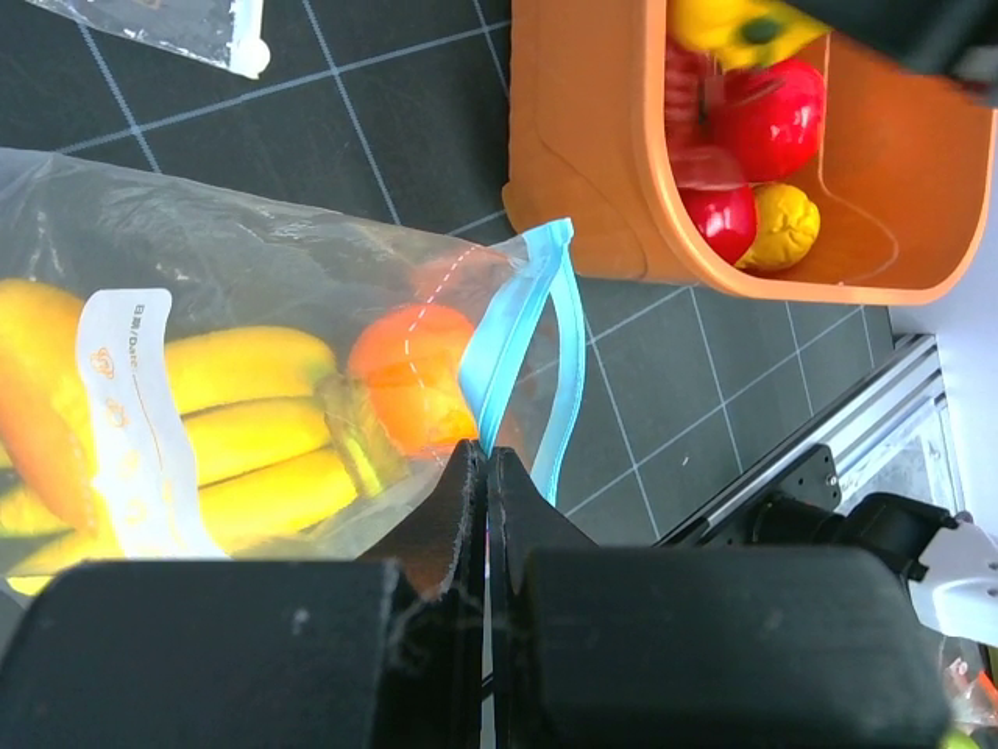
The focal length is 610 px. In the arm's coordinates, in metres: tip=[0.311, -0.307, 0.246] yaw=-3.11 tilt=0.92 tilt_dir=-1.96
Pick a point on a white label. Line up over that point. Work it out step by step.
White label: at (147, 468)
Spot straight below the gripper: (335, 400)
Gap right in the picture ≈ -0.077 m
Gap up in the picture ≈ -0.022 m
Picture right, in the arm's axes = (cos(yaw), sin(yaw)) = (cos(-3.11), sin(-3.11)) = (-1.000, -0.032)
Picture up, in the arm's axes = (-sin(yaw), cos(yaw)) = (0.032, -1.000)
Move = gap right · picture right + gap up · picture up = -0.077 · (-1.000, -0.032) + (-0.022) · (0.032, -1.000) = (0.076, 0.024) m
New position = tip + move = (0.311, -0.307) + (0.076, 0.024) = (0.387, -0.283) m
Distance to move = √(0.076² + 0.024²) = 0.080 m
Lined up already (within 0.02 m)? 0.080 ≥ 0.02, so no
